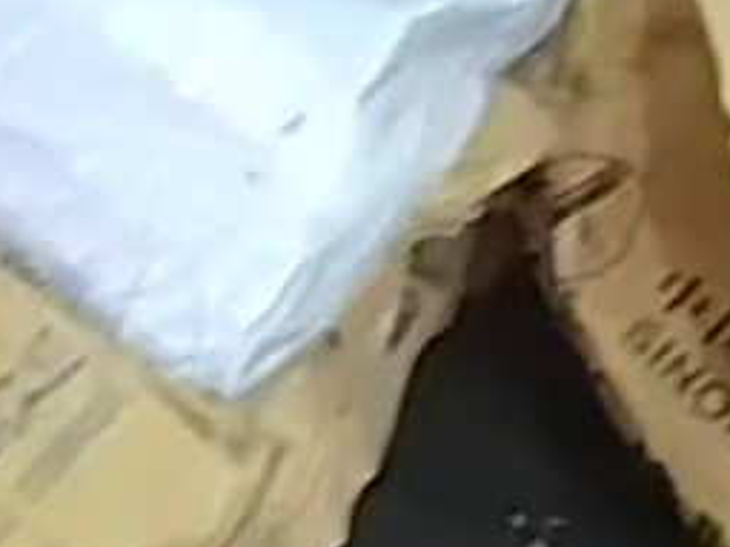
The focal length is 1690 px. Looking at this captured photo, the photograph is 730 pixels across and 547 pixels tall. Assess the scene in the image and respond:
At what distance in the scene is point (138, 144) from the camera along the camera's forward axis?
1.059 m

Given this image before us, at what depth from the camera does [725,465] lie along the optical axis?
4.456 ft

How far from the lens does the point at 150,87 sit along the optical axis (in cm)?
105.7

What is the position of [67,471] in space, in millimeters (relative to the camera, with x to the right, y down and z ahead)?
(-167, 111, 948)

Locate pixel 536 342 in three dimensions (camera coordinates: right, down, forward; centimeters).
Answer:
(15.7, 6.2, 163.3)

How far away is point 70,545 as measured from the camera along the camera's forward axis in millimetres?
910

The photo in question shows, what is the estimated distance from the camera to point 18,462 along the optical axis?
0.937 metres

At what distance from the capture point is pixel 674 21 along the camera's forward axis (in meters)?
1.314

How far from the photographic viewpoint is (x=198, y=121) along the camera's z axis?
105.2 centimetres

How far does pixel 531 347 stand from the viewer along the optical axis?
64.12 inches

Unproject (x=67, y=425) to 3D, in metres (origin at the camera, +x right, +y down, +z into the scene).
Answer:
(-0.172, 0.088, 0.973)

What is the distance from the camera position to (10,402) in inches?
38.11
